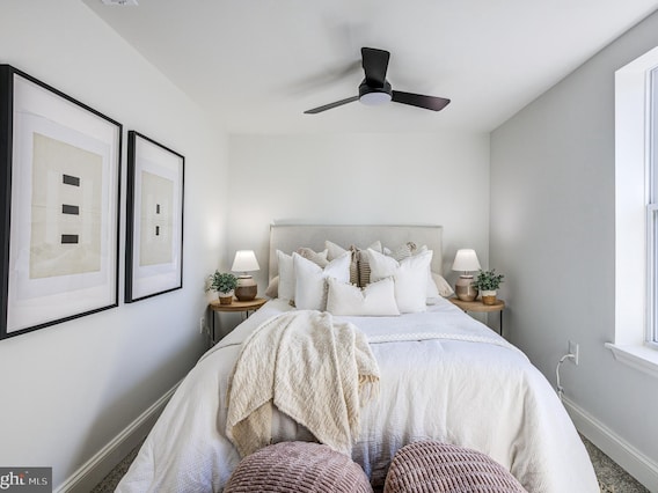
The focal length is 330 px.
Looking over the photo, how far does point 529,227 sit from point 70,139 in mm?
3208

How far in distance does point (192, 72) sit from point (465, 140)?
2713 millimetres

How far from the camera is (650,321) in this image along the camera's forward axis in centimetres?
187

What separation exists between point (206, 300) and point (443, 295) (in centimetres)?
226

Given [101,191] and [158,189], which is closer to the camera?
[101,191]

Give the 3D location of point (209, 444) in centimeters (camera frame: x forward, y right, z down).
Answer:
(142, -50, 83)

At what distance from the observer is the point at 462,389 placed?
1.46m

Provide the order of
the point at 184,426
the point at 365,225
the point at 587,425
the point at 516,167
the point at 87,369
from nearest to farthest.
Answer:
1. the point at 184,426
2. the point at 87,369
3. the point at 587,425
4. the point at 516,167
5. the point at 365,225

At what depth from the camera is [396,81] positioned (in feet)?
8.02

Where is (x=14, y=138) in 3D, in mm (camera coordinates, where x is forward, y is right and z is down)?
(1320, -1192, -412)

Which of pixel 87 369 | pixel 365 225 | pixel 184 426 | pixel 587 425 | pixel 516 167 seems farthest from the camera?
pixel 365 225

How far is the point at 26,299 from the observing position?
1.38 m

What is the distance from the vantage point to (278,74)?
2.37m

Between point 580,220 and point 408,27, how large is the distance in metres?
1.69

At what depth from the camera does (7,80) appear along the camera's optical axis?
1298mm

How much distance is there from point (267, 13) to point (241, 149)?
2.06m

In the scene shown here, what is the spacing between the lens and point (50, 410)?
1.55 m

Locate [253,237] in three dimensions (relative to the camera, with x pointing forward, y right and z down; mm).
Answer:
(3696, -824, -95)

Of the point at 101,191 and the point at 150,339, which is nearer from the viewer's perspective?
the point at 101,191

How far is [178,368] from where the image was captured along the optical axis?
2.72 metres

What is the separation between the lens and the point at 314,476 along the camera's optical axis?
1131mm

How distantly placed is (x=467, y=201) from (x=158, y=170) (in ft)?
9.75
